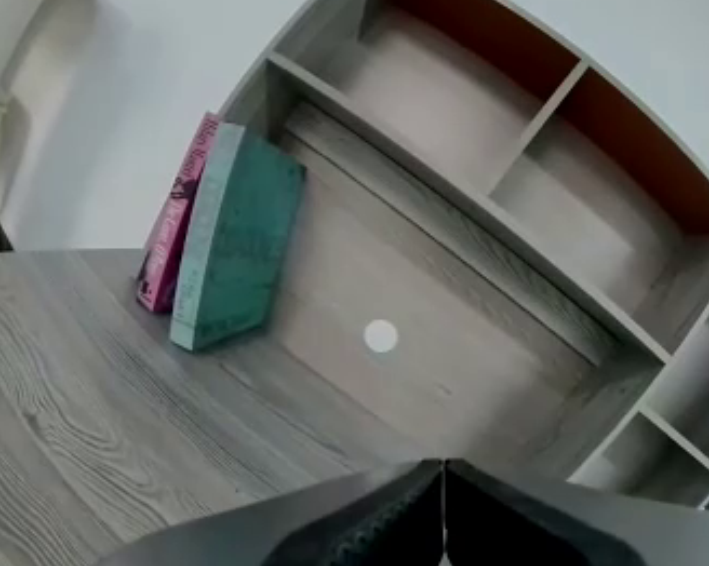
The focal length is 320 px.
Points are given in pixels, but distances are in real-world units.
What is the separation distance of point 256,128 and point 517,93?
0.372m

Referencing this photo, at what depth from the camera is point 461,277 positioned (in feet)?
1.462

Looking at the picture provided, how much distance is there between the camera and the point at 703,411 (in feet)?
1.097

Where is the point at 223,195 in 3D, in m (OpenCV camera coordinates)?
(-0.139, -0.091, 0.345)

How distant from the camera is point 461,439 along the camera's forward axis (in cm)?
46.1

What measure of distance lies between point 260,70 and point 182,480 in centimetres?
43.2

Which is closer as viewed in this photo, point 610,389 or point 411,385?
point 610,389

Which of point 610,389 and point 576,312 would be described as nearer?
point 610,389

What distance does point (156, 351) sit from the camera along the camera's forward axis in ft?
1.155

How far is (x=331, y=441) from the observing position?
0.387 meters

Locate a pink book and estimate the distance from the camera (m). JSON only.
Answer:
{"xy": [174, 212], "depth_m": 0.369}

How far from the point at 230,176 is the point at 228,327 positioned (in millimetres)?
193

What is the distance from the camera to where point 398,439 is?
0.466m

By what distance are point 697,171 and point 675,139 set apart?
0.166 feet

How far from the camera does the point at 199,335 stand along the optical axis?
380 mm

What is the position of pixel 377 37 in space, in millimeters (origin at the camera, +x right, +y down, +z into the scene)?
(17, -380, 450)

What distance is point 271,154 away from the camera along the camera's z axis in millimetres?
397
